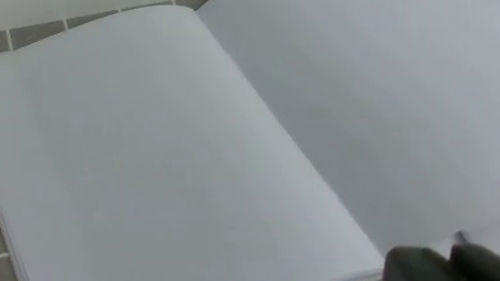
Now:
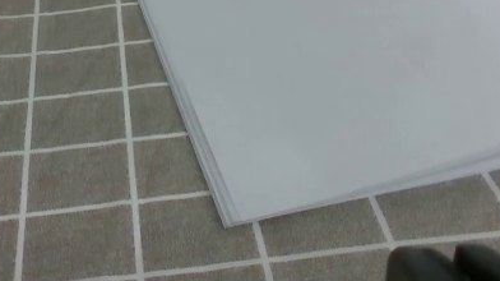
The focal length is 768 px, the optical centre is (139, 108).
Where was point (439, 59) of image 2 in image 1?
[213, 227]
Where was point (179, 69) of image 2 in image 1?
[17, 240]
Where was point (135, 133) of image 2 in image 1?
out of view
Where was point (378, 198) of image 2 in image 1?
out of view
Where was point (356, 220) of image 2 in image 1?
out of view
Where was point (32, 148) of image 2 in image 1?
out of view
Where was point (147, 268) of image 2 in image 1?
out of view
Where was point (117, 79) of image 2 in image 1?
out of view
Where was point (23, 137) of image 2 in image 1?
out of view
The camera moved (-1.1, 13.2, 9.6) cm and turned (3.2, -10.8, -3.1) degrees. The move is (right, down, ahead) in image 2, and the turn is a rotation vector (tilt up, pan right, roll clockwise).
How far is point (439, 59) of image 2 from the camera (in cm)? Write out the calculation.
In image 1: (213, 227)
Lens distortion: small
With the camera's turn undone = (213, 227) rotated by (-3.2, 10.8, 3.1) degrees = (357, 285)
Disparity in y = 285 − 59 = 226 px
Pixels from centre = 285 − 108 = 177 px
Depth = (focal length × move down − pixels from centre × move ahead) / disparity = (768 × 13.2 − 177 × 9.6) / 226 = (10137.6 − 1699.2) / 226 = 8438.4 / 226 = 37.3 cm
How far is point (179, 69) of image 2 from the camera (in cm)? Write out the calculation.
In image 1: (17, 240)
Lens distortion: small
With the camera's turn undone = (17, 240) rotated by (-3.2, 10.8, 3.1) degrees = (154, 280)
Disparity in y = 280 − 69 = 211 px
Pixels from centre = 280 − 108 = 172 px
Depth = (focal length × move down − pixels from centre × move ahead) / disparity = (768 × 13.2 − 172 × 9.6) / 211 = (10137.6 − 1651.2) / 211 = 8486.4 / 211 = 40.2 cm
